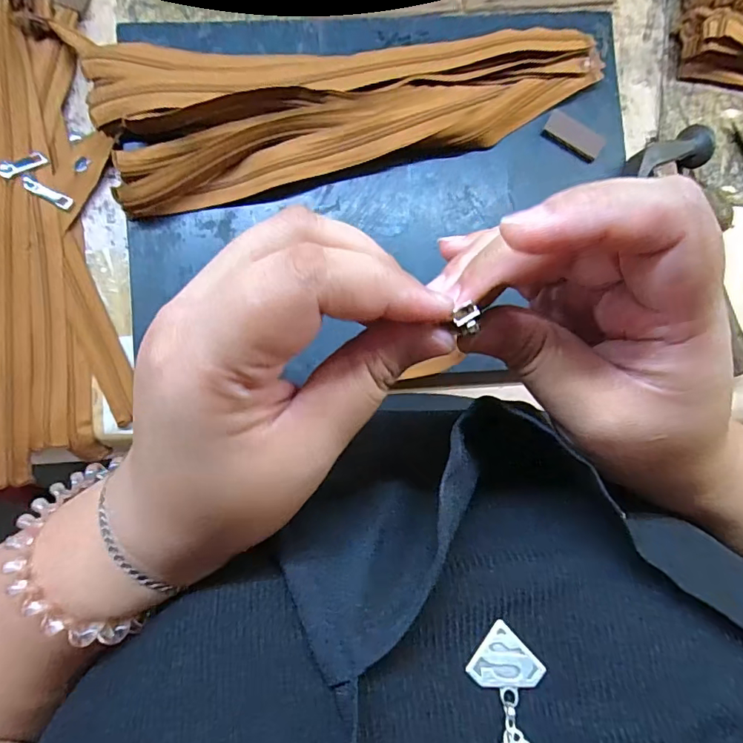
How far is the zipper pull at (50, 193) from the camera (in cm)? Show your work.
Edges: (21, 180), (72, 206)
Actual size ≈ 4.5 cm
Apparent size = √((72 − 21)² + (206 − 180)²) = 57 px
Focal length ≈ 470 px
Depth = focal length × actual size / apparent size = 470 × 4.5 / 57 = 37.1 cm
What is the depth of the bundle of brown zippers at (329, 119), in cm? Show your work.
Edges: (82, 72), (600, 79)
Actual size ≈ 40.0 cm
Apparent size = √((600 − 82)² + (79 − 72)²) = 518 px
Depth = focal length × actual size / apparent size = 470 × 40.0 / 518 = 36.3 cm
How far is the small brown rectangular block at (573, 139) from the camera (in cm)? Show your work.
Edges: (546, 119), (600, 152)
Actual size ≈ 5.1 cm
Apparent size = √((600 − 546)² + (152 − 119)²) = 63 px
Depth = focal length × actual size / apparent size = 470 × 5.1 / 63 = 38.0 cm
